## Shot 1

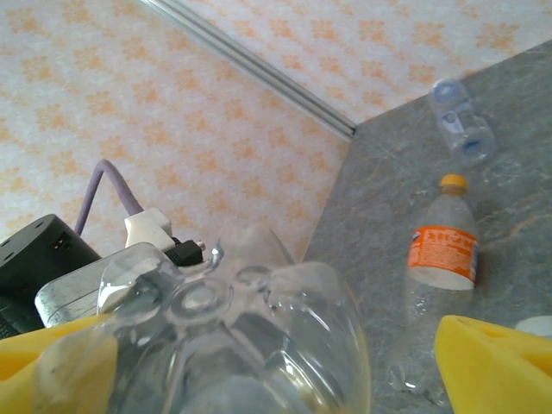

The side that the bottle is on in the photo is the right.
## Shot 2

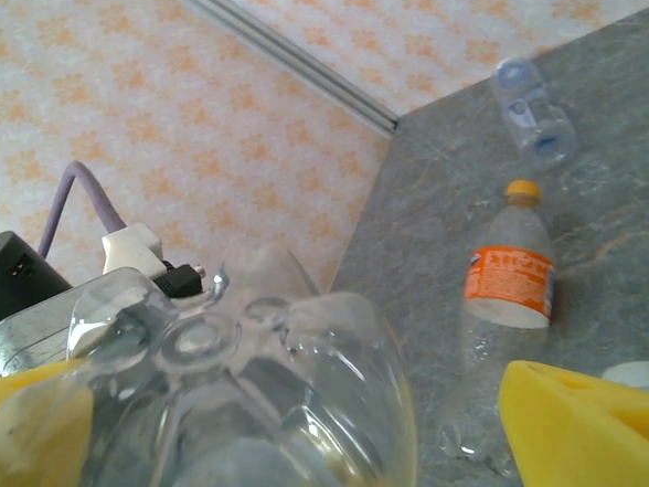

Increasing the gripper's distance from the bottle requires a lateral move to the left.
